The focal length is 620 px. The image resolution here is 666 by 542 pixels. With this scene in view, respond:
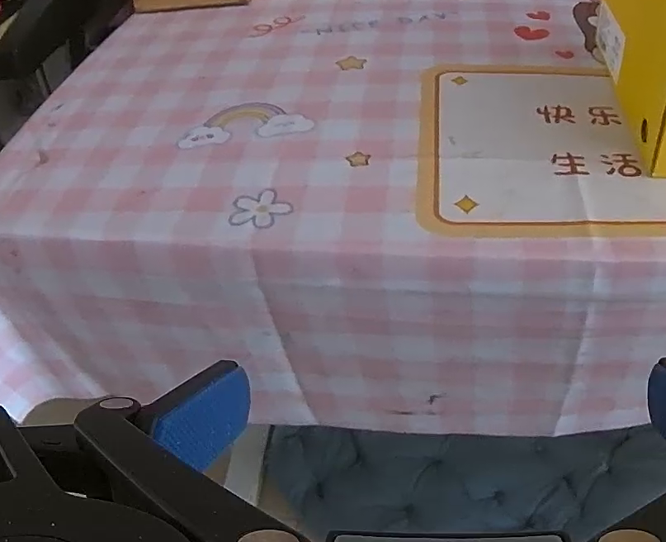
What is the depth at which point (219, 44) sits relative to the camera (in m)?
0.574

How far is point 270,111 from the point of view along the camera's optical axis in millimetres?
473

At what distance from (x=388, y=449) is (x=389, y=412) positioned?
569 mm

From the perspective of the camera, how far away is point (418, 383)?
17.02 inches

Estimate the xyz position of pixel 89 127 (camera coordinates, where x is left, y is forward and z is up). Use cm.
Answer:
(21.2, 49.0, 11.6)

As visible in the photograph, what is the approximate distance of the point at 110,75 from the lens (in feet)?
1.830

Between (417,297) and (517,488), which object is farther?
(517,488)

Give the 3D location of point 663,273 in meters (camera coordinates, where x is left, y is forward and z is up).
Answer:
(-0.191, 0.323, -0.004)

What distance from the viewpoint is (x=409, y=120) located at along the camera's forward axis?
0.444 m

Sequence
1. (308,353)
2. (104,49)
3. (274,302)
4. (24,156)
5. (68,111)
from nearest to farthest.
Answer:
1. (274,302)
2. (308,353)
3. (24,156)
4. (68,111)
5. (104,49)

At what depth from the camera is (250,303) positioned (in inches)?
15.59

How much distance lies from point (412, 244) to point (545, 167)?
115 millimetres

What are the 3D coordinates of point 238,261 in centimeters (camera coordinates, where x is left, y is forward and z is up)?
(5.8, 37.3, 0.5)

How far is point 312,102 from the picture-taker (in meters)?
0.476

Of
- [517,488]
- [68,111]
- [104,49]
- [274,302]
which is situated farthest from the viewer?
[517,488]

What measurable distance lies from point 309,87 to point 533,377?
0.288m

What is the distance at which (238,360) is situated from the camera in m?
0.449

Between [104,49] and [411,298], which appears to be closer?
[411,298]

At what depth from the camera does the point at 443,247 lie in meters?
0.348

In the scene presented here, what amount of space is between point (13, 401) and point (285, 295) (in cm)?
35.8

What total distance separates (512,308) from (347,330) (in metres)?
0.107

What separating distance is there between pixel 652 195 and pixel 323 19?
38.2 centimetres

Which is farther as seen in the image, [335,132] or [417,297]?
[335,132]
